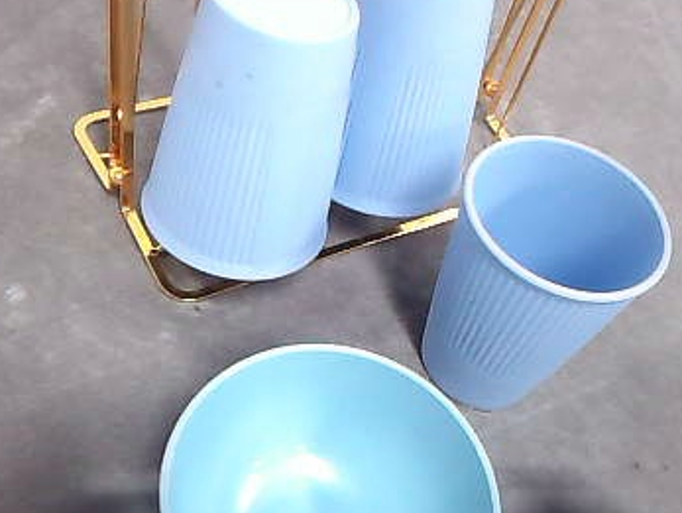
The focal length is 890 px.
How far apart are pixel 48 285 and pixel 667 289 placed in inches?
12.62

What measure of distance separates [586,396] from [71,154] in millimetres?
283

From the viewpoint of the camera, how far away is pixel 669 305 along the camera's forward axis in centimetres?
47.9

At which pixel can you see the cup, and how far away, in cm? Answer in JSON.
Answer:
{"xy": [547, 285], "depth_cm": 32.2}

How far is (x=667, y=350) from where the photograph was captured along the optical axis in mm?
458

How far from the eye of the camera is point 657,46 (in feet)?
2.086

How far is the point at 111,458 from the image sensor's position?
14.11 inches

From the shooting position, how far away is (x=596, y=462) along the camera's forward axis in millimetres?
407

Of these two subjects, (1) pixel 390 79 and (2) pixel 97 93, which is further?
(2) pixel 97 93

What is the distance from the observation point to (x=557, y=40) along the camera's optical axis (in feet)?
2.016

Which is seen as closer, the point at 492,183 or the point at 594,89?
the point at 492,183

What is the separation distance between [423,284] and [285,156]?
139 mm

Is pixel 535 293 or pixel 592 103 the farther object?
pixel 592 103

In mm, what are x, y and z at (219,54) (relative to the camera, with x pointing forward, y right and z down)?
(319, -43, -72)

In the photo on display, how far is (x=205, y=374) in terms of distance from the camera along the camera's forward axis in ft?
1.288

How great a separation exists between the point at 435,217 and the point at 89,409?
0.210 meters

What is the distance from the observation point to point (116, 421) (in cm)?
36.9

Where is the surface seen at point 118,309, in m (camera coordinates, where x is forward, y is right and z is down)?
(0.403, -0.101, 0.024)
